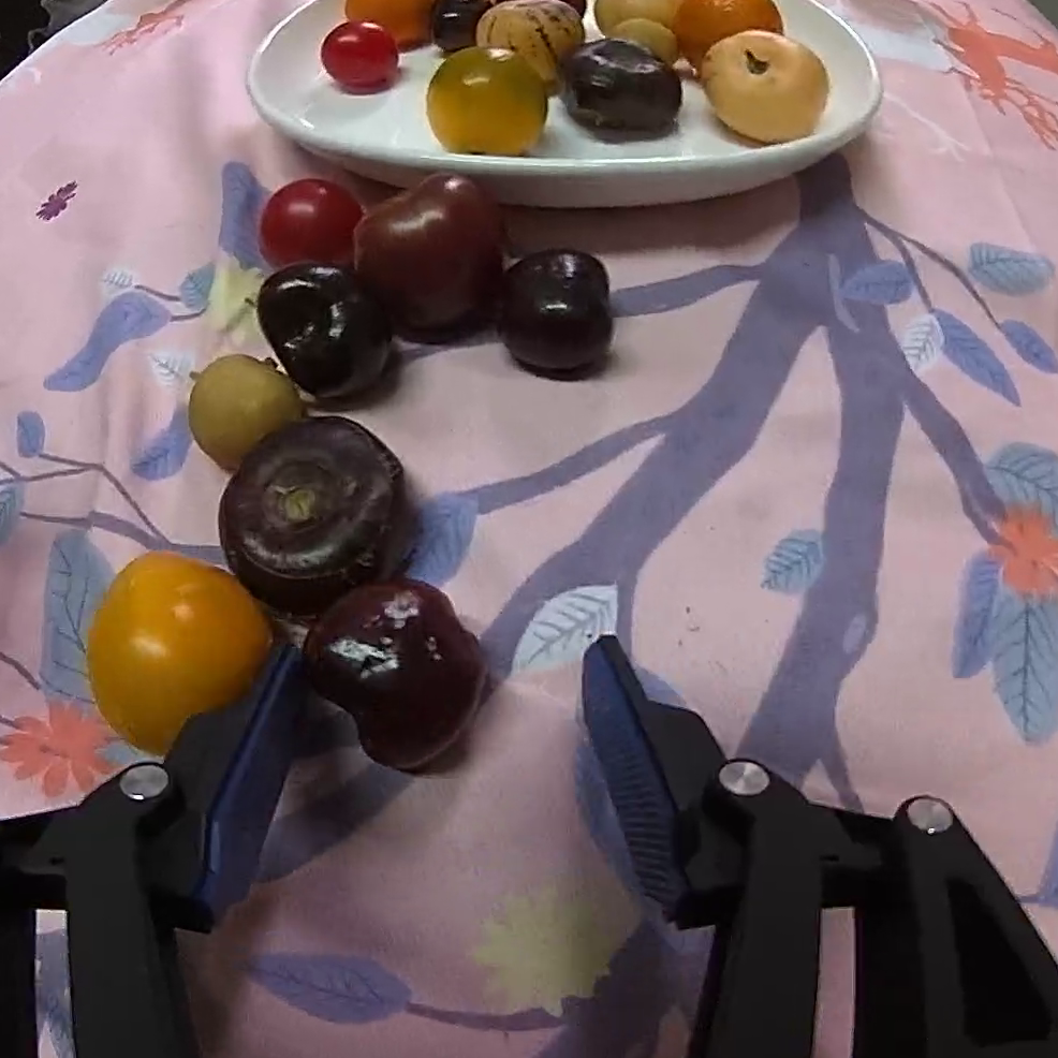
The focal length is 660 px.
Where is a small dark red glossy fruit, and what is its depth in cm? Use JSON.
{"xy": [396, 670], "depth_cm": 10.3}
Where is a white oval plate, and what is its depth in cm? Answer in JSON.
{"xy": [829, 141], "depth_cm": 14.9}
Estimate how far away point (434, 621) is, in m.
0.109
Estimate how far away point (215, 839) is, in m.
0.066
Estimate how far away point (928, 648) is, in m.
0.109
